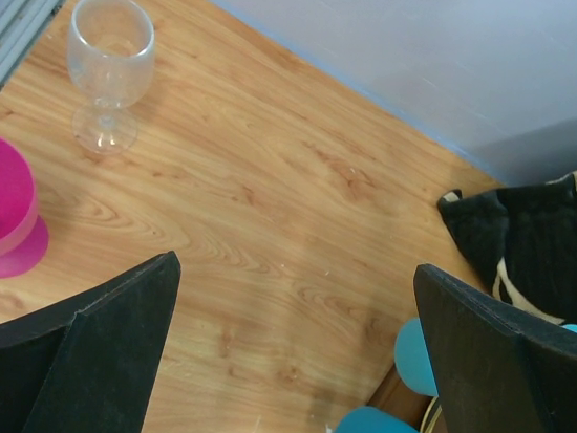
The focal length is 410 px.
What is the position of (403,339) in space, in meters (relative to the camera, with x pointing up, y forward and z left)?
(-0.130, 0.431, -0.122)

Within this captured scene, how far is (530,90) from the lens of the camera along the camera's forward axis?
0.561m

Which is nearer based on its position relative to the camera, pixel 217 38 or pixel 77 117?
pixel 77 117

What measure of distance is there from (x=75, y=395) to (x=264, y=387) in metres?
0.423

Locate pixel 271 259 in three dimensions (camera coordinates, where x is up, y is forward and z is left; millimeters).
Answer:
(-54, 517, 22)

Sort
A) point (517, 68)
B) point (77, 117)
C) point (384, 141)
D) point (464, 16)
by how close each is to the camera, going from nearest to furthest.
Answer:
point (77, 117) → point (464, 16) → point (517, 68) → point (384, 141)

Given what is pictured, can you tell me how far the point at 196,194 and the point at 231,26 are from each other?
0.256 meters

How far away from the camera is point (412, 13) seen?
505 mm

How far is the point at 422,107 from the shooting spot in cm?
64.8

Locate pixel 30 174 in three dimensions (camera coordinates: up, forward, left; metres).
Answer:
(0.028, 0.274, 0.172)

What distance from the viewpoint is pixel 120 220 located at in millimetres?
451

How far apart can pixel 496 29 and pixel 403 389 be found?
472mm

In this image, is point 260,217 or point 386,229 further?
point 386,229

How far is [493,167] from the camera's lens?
73.2cm

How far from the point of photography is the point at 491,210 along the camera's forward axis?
2.005 feet

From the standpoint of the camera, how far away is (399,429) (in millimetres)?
371

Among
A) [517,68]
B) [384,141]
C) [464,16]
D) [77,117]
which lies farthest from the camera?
[384,141]

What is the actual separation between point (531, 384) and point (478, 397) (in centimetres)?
2.4

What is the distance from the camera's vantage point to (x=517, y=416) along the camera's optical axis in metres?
0.077

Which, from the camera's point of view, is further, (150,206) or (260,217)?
(260,217)

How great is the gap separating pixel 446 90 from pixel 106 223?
19.70 inches

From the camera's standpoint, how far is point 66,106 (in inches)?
17.93

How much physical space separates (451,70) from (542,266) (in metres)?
0.300
